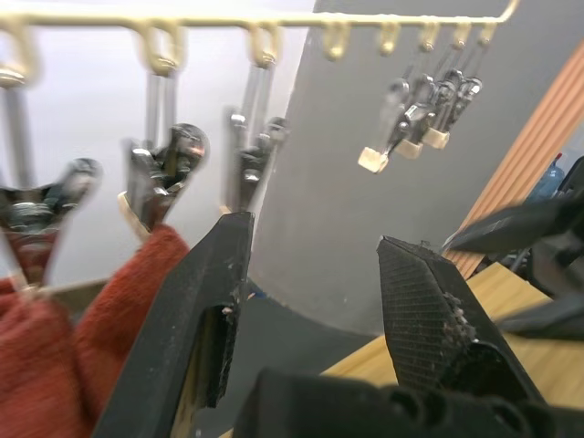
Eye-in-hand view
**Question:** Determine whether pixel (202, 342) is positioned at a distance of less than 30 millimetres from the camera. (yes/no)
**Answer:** No.

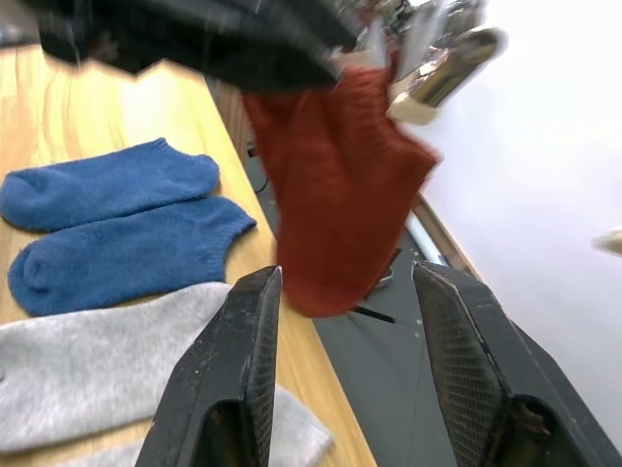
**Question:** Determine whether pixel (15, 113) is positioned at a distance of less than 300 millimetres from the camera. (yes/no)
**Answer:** No.

